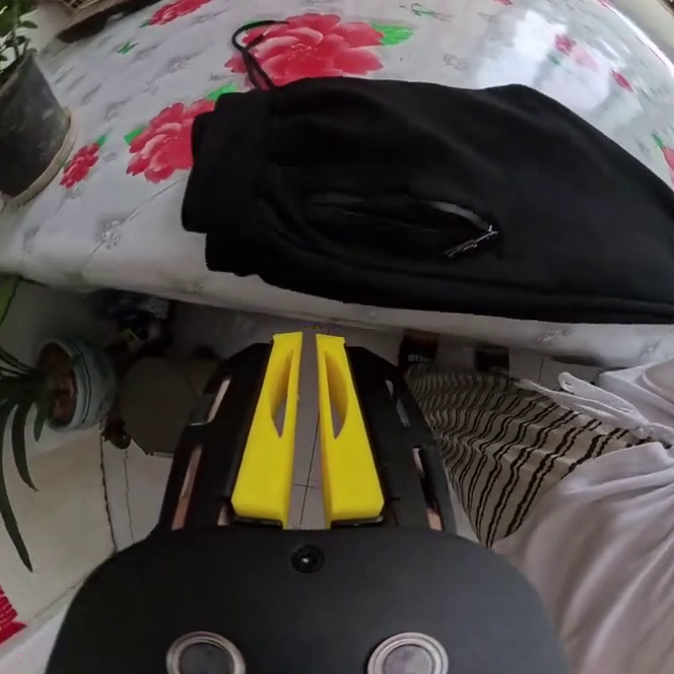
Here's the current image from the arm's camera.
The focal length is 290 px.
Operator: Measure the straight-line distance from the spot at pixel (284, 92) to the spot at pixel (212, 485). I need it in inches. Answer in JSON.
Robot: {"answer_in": 11.7}
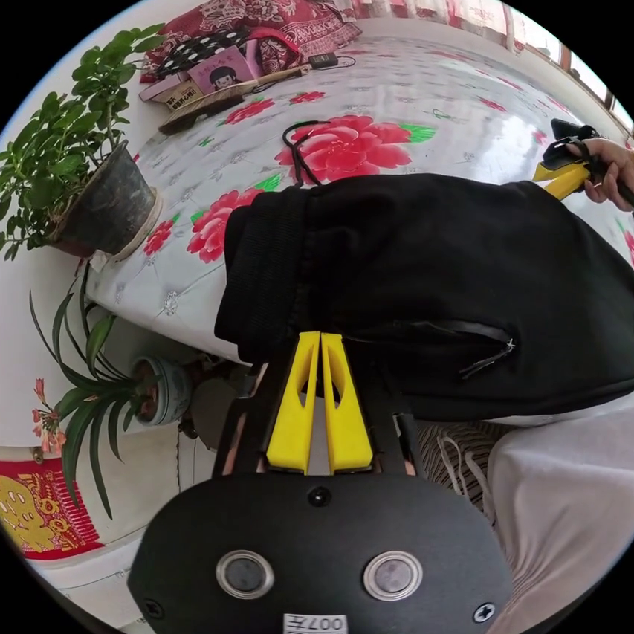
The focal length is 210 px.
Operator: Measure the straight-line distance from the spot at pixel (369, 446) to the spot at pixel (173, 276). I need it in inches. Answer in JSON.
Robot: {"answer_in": 13.6}
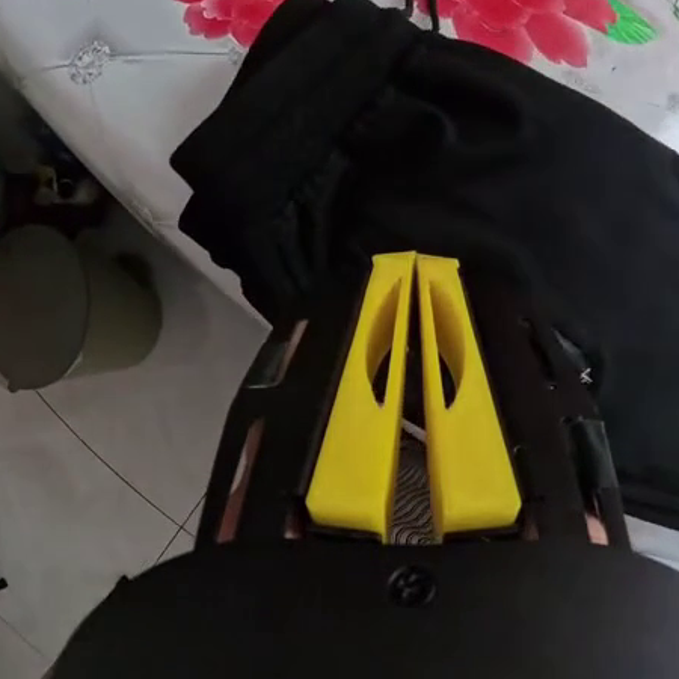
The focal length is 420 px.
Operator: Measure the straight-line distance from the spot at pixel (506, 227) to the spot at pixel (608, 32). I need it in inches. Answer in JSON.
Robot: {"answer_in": 11.0}
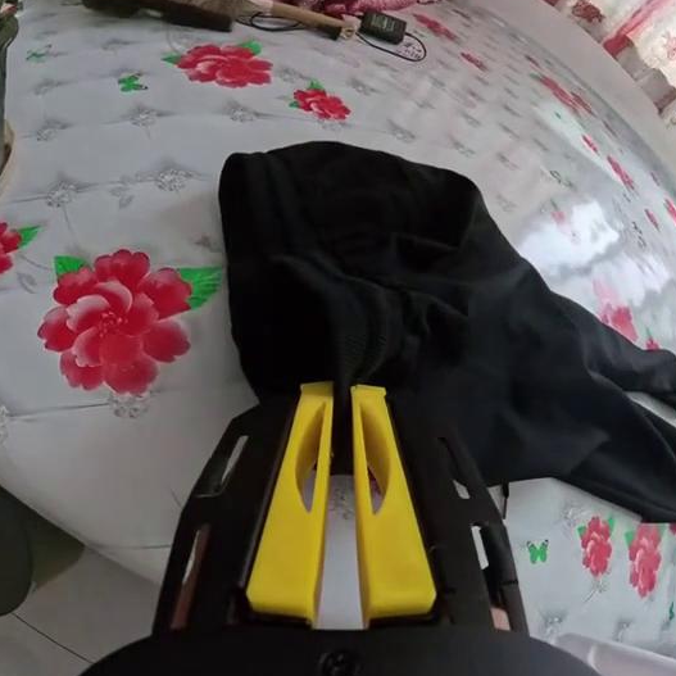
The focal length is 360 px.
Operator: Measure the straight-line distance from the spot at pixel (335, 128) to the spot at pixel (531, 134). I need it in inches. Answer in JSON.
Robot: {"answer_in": 25.0}
